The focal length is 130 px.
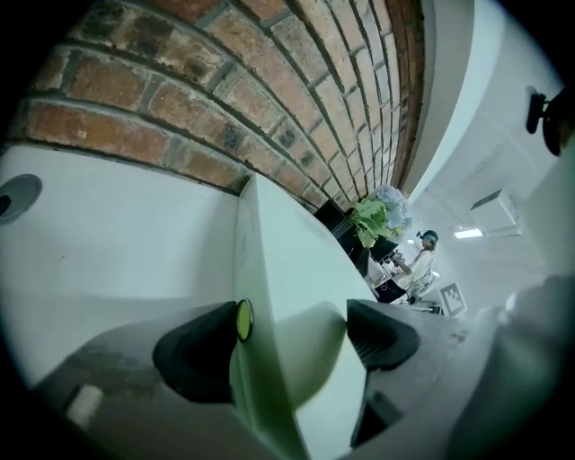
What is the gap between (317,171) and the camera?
1.106 ft

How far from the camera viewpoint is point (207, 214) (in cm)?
17.3

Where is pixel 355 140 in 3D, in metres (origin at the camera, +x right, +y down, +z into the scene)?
(0.178, -0.255, 0.312)

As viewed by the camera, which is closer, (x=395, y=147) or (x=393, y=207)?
(x=393, y=207)

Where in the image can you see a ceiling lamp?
(466, 234)

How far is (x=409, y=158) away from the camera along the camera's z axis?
62.7 cm

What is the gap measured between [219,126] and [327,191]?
0.371 m

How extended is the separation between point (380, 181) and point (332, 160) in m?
0.517

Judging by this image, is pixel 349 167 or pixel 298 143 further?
pixel 349 167

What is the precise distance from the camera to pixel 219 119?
14.0cm

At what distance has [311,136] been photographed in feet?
0.791

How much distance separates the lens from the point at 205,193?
0.625 feet

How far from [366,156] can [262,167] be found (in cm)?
38.1

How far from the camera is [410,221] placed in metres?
0.293

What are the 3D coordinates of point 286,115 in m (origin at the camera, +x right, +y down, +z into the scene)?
(-0.008, -0.194, 0.183)

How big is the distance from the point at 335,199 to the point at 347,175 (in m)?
0.114

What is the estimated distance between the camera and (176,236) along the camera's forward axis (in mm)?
120
